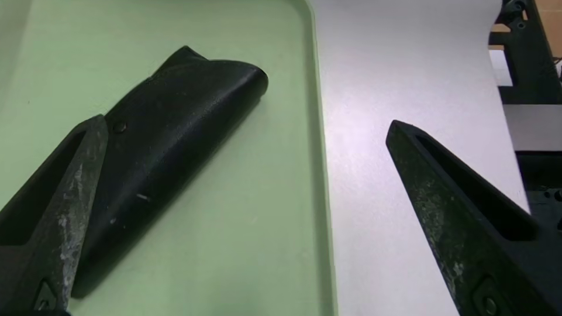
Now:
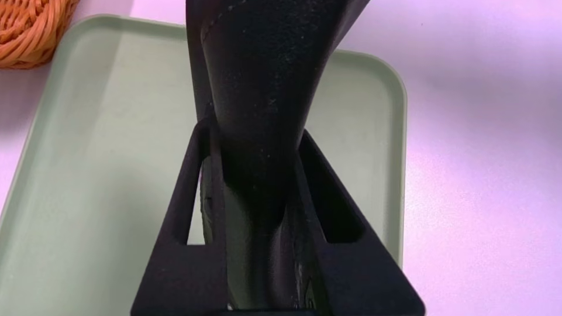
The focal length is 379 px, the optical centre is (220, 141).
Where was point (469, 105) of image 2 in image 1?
[377, 17]
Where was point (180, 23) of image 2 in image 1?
out of view
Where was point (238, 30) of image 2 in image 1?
moved
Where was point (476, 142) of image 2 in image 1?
[388, 49]
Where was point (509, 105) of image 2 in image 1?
[414, 14]
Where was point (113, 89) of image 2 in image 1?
[28, 44]
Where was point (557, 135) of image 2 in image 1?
[461, 34]
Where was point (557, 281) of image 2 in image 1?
[476, 163]
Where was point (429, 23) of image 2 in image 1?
out of view
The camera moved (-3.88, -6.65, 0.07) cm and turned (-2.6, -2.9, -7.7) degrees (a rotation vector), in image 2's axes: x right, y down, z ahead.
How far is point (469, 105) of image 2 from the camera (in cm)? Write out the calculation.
In image 1: (377, 17)
Lens distortion: small
Without the rotation = (377, 17) rotated by (2.6, 2.9, 7.7) degrees = (420, 19)
Parallax in y = 19 - 105 = -86 px
Pixels from centre = 19 - 141 = -122 px
Depth = (focal length · move down - pixels from centre · move ahead) / parallax = (379 · (-6.65) - (-122) · 0.07) / (-86) = (-2520.35 - (-8.54)) / (-86) = -2511.81 / (-86) = 29.2 cm
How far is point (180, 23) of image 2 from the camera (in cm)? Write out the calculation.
In image 1: out of view, so can't triangulate
Estimated depth ≈ 31.1 cm
